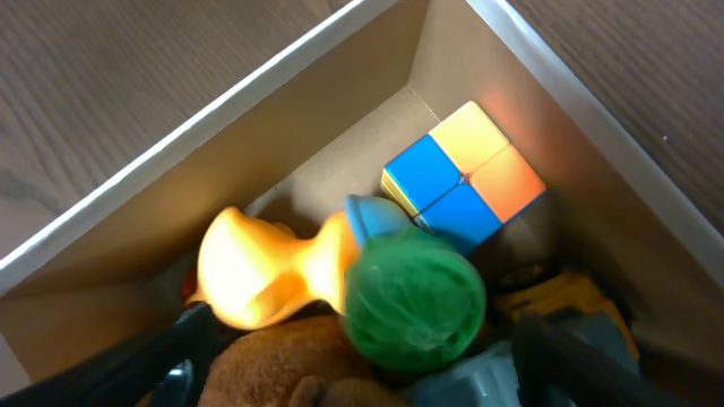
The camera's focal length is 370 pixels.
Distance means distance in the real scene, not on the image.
Could you work out the distance between the spot at (401, 265) and the spot at (208, 321)? Answer in a sentence. distance from the spot at (401, 265) to the spot at (208, 321) is roughly 6.2 centimeters
depth from camera for the spot at (34, 239)
Answer in a sentence. The estimated depth of the spot at (34, 239) from the camera is 10.3 centimeters.
Can you tell how far the spot at (492, 283) is from the camera? Answer in a sentence. Relative to the camera, the spot at (492, 283) sits at a depth of 19.5 centimeters.
Depth to the spot at (376, 323), please. Tell me briefly. The spot at (376, 323) sits 12.4 centimeters from the camera.
Please tell me the depth of the spot at (275, 209) as seen from the camera. Answer in a sentence. The distance between the lens and the spot at (275, 209) is 20.5 centimeters.
How far is the spot at (348, 227) from where the picture was taken? Answer in a sentence. Along the camera's viewing axis, the spot at (348, 227) is 14.6 centimeters out.
What's the straight distance from the spot at (492, 283) over to the spot at (34, 239)? Answer in a sentence. A straight line from the spot at (492, 283) to the spot at (34, 239) would be 19.0 centimeters long.
ok so the spot at (208, 321) and the spot at (401, 265), which one is further away from the camera in this shot
Answer in a sentence. When the spot at (208, 321) and the spot at (401, 265) are compared by camera distance, the farther is the spot at (401, 265).
